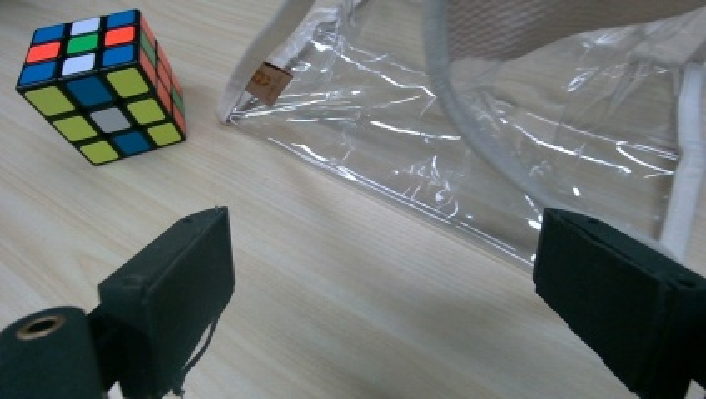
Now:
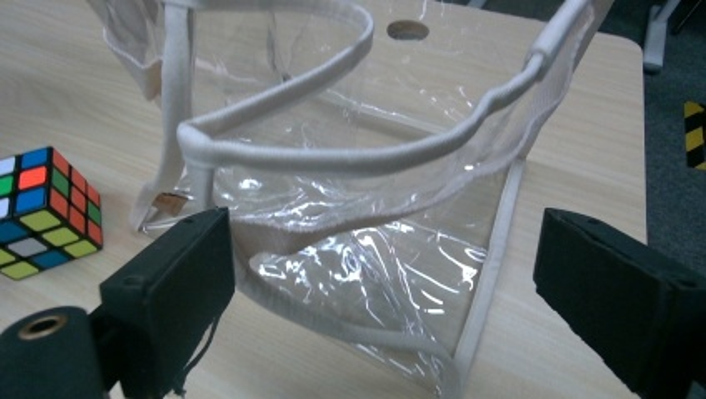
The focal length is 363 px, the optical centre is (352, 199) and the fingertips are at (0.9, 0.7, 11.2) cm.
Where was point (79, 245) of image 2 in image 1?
[163, 128]
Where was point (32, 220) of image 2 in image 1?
[119, 80]
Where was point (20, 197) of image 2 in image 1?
[107, 52]
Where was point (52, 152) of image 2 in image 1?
[139, 15]
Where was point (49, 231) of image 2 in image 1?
[134, 101]
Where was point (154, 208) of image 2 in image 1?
[247, 94]
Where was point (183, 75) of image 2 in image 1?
out of view
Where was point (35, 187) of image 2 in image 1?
[124, 43]
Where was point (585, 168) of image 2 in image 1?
out of view
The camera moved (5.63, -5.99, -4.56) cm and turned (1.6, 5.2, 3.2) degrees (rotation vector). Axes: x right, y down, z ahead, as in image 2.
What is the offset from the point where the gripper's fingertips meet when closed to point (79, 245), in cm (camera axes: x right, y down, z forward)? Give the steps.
In image 1: (163, 128)
Lens distortion: small
With the camera's turn undone = (163, 128) rotated by (-1.6, -5.2, -3.2) degrees = (116, 147)
Disparity in y = 147 − 245 = -98 px
Pixels from centre = 147 − 199 = -52 px
Depth = (focal length × move down − pixels from centre × move ahead) ÷ disparity = (363 × (-5.99) − (-52) × (-4.56)) ÷ (-98) = (-2174.37 − 237.12) ÷ (-98) = -2411.49 ÷ (-98) = 24.6 cm
Right of the camera ≈ -18.7 cm
Down from the camera ≈ 3.2 cm
Offset = (right, down, depth) − fingertips = (-18.7, 3.2, 24.6) − (0.9, 0.7, 11.2) = (-19.6, 2.5, 13.4) cm
Between the fingers? no
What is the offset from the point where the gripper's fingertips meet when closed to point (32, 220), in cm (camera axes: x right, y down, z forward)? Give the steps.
In image 1: (119, 80)
Lens distortion: small
With the camera's turn undone = (119, 80) rotated by (-1.6, -5.2, -3.2) degrees = (65, 98)
Disparity in y = 98 − 220 = -122 px
Pixels from centre = 98 − 199 = -101 px
Depth = (focal length × move down − pixels from centre × move ahead) ÷ disparity = (363 × (-5.99) − (-101) × (-4.56)) ÷ (-122) = (-2174.37 − 460.56) ÷ (-122) = -2634.93 ÷ (-122) = 21.6 cm
Right of the camera ≈ -19.2 cm
Down from the camera ≈ 1.3 cm
Offset = (right, down, depth) − fingertips = (-19.2, 1.3, 21.6) − (0.9, 0.7, 11.2) = (-20.1, 0.6, 10.4) cm
Between the fingers? no
